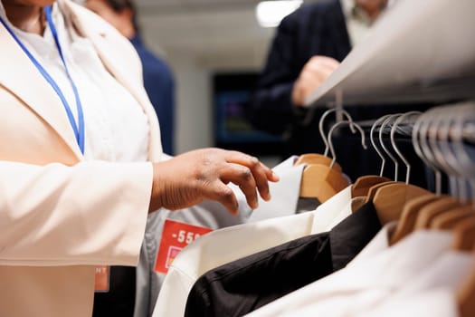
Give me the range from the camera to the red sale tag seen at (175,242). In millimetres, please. That's 1168 millimetres.
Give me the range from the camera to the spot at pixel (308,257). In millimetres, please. That's 918 millimetres.
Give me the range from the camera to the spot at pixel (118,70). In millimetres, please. That's 1278 millimetres.
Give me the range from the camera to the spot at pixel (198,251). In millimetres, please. That's 983 millimetres.
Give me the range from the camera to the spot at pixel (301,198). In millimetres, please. That's 1127 millimetres.
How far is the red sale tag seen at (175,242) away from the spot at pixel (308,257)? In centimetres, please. 30.3 centimetres
